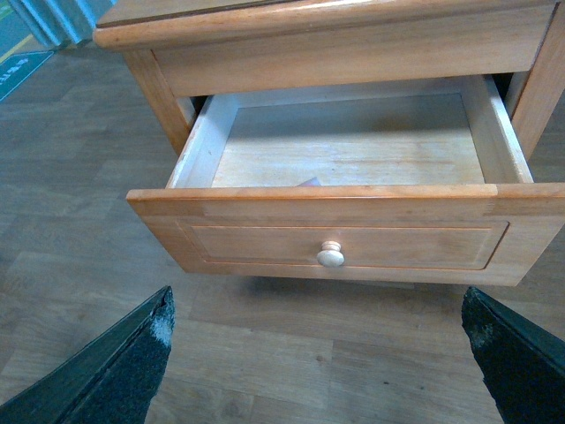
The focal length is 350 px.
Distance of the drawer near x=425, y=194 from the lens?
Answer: That's 26.3 centimetres.
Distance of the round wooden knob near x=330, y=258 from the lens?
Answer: That's 32.5 centimetres.
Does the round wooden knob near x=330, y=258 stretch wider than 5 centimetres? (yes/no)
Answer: no
